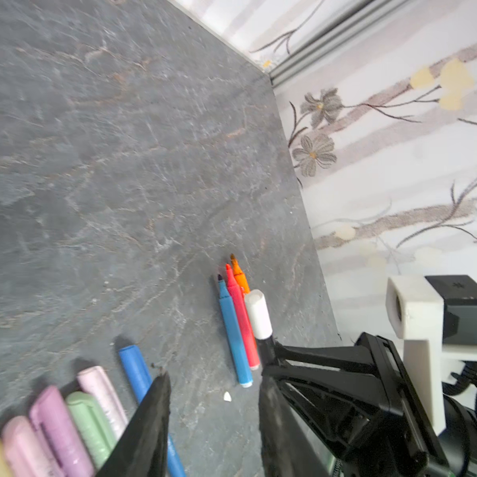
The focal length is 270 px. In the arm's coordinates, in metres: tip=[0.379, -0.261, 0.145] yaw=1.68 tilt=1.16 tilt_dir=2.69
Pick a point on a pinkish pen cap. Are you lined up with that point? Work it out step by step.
Pinkish pen cap: pixel (51, 421)
Going straight down, the gripper lands at: (57, 376)
Error right in the picture ≈ -0.002 m
Error up in the picture ≈ -0.022 m
Picture right, in the arm's axes = (cos(yaw), sin(yaw)) = (cos(1.68), sin(1.68)) = (-0.109, 0.994)
Picture up, in the arm's axes = (-sin(yaw), cos(yaw)) = (-0.994, -0.109)
Move = error right × picture right + error up × picture up = -0.002 × (-0.109, 0.994) + (-0.022) × (-0.994, -0.109) = (0.022, 0.000) m
New position = tip + move = (0.379, -0.261) + (0.022, 0.000) = (0.401, -0.261) m
Distance to move = √(0.022² + 0.000²) = 0.022 m
Lined up (within 0.02 m)? 0.022 ≥ 0.02, so no
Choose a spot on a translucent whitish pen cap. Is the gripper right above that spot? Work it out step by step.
Translucent whitish pen cap: pixel (263, 326)
Going straight down, the gripper lands at: (57, 376)
Error right in the picture ≈ 0.100 m
Error up in the picture ≈ 0.030 m
Picture right, in the arm's axes = (cos(yaw), sin(yaw)) = (cos(1.68), sin(1.68)) = (-0.109, 0.994)
Picture up, in the arm's axes = (-sin(yaw), cos(yaw)) = (-0.994, -0.109)
Move = error right × picture right + error up × picture up = 0.100 × (-0.109, 0.994) + 0.030 × (-0.994, -0.109) = (-0.041, 0.096) m
New position = tip + move = (0.379, -0.261) + (-0.041, 0.096) = (0.338, -0.165) m
Distance to move = √((-0.041)² + 0.096²) = 0.104 m
Lined up (within 0.02 m)? 0.104 ≥ 0.02, so no
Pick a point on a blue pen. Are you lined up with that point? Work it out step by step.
Blue pen: pixel (226, 302)
Going straight down, the gripper lands at: (57, 376)
Error right in the picture ≈ 0.159 m
Error up in the picture ≈ 0.065 m
Picture right, in the arm's axes = (cos(yaw), sin(yaw)) = (cos(1.68), sin(1.68)) = (-0.109, 0.994)
Picture up, in the arm's axes = (-sin(yaw), cos(yaw)) = (-0.994, -0.109)
Move = error right × picture right + error up × picture up = 0.159 × (-0.109, 0.994) + 0.065 × (-0.994, -0.109) = (-0.082, 0.151) m
New position = tip + move = (0.379, -0.261) + (-0.082, 0.151) = (0.297, -0.110) m
Distance to move = √((-0.082)² + 0.151²) = 0.172 m
Lined up (within 0.02 m)? 0.172 ≥ 0.02, so no
